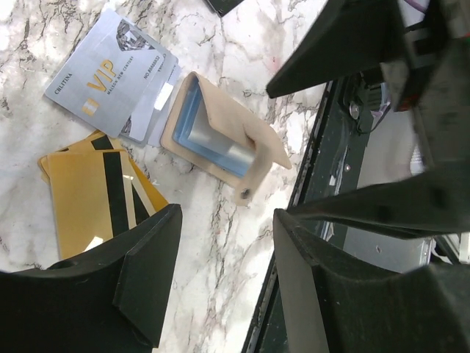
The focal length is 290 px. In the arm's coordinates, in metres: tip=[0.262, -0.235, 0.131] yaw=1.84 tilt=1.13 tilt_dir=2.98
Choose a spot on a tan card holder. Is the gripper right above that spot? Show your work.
Tan card holder: at (230, 119)
Going straight down, the gripper lands at: (140, 212)
Gap right in the image ≈ 0.055 m
Gap up in the image ≈ 0.076 m
Image right, in the arm's axes = (cos(yaw), sin(yaw)) = (cos(1.84), sin(1.84)) = (-0.266, 0.964)
Image up, in the arm's axes = (-sin(yaw), cos(yaw)) = (-0.964, -0.266)
Move = gap right × image right + gap up × image up = 0.055 × (-0.266, 0.964) + 0.076 × (-0.964, -0.266) = (-0.088, 0.033) m
New position = tip + move = (0.262, -0.235) + (-0.088, 0.033) = (0.174, -0.202) m
Distance to move = √((-0.088)² + 0.033²) = 0.094 m
Lined up (within 0.02 m)? 0.094 ≥ 0.02, so no
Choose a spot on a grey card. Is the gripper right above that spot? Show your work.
Grey card: at (101, 82)
Going straight down, the gripper lands at: (140, 212)
Gap right in the image ≈ -0.035 m
Gap up in the image ≈ 0.096 m
Image right, in the arm's axes = (cos(yaw), sin(yaw)) = (cos(1.84), sin(1.84)) = (-0.266, 0.964)
Image up, in the arm's axes = (-sin(yaw), cos(yaw)) = (-0.964, -0.266)
Move = gap right × image right + gap up × image up = -0.035 × (-0.266, 0.964) + 0.096 × (-0.964, -0.266) = (-0.083, -0.059) m
New position = tip + move = (0.262, -0.235) + (-0.083, -0.059) = (0.179, -0.294) m
Distance to move = √((-0.083)² + (-0.059)²) = 0.102 m
Lined up (within 0.02 m)? 0.102 ≥ 0.02, so no
